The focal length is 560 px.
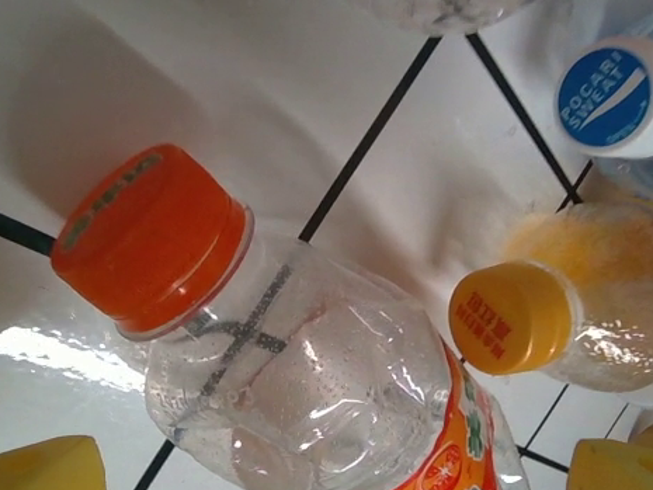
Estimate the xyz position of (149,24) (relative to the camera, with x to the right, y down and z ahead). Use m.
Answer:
(-0.033, -0.041, 0.104)

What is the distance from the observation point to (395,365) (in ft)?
0.364

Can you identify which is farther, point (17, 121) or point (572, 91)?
point (572, 91)

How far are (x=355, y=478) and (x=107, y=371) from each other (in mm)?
60

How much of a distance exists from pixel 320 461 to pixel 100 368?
54 mm

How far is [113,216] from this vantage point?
8.8cm

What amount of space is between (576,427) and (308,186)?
0.824 ft

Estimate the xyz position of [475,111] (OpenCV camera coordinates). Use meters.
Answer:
(0.044, -0.039, 0.164)

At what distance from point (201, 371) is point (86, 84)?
56 millimetres

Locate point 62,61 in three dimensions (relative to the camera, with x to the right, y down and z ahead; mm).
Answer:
(-46, -32, 97)

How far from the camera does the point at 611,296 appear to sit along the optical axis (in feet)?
0.547

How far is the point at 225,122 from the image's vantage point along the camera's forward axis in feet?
0.391

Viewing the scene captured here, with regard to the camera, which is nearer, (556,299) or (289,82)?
(289,82)

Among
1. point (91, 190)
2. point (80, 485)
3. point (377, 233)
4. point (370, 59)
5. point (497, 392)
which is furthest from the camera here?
point (497, 392)

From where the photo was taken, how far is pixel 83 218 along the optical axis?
92 millimetres

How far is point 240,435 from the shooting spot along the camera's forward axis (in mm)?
110

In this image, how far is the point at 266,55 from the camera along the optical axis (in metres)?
0.119

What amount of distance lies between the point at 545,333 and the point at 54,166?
0.121m

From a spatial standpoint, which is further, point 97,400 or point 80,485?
point 97,400

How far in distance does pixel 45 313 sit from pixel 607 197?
212mm

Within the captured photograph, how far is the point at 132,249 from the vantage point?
0.085 m

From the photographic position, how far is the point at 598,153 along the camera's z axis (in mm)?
147

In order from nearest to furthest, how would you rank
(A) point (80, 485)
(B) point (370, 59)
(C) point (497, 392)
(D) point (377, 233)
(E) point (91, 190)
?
1. (A) point (80, 485)
2. (E) point (91, 190)
3. (B) point (370, 59)
4. (D) point (377, 233)
5. (C) point (497, 392)
